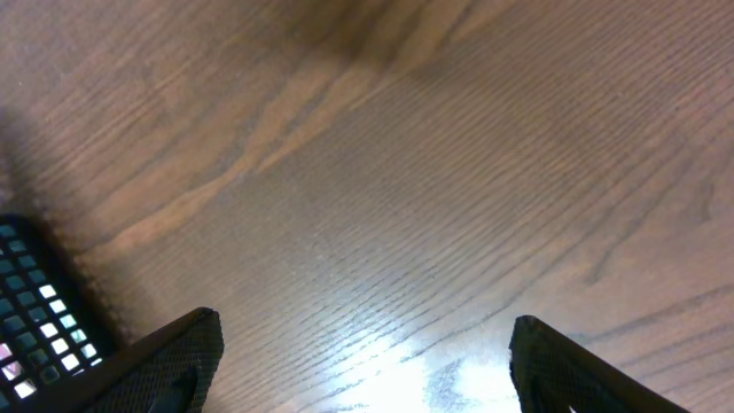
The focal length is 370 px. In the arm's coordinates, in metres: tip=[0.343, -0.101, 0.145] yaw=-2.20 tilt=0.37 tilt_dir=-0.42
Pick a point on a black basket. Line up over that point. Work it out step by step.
Black basket: at (28, 310)
Going straight down, the gripper lands at: (383, 241)
Offset right in the picture ≈ -0.220 m
Offset up in the picture ≈ -0.041 m
Picture right, in the arm's axes = (cos(yaw), sin(yaw)) = (cos(-2.20), sin(-2.20)) = (-0.589, -0.808)
Picture up, in the arm's axes = (-sin(yaw), cos(yaw)) = (0.808, -0.589)
Move = offset right × picture right + offset up × picture up = -0.220 × (-0.589, -0.808) + (-0.041) × (0.808, -0.589) = (0.096, 0.202) m
Target = tip + move = (0.343, -0.101) + (0.096, 0.202) = (0.439, 0.101) m
Distance to move = √(0.096² + 0.202²) = 0.224 m
Already lined up (within 0.02 m)? 0.224 ≥ 0.02, so no
